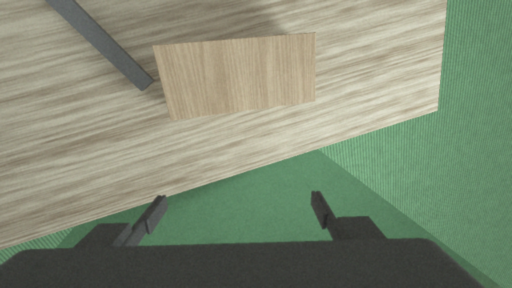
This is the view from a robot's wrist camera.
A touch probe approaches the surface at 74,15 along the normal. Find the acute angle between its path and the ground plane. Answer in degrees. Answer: 90
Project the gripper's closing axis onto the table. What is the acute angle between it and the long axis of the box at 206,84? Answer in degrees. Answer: 4
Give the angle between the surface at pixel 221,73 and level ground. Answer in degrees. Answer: 0
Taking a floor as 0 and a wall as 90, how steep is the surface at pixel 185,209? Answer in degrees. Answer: 90
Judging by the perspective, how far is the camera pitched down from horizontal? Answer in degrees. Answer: 68
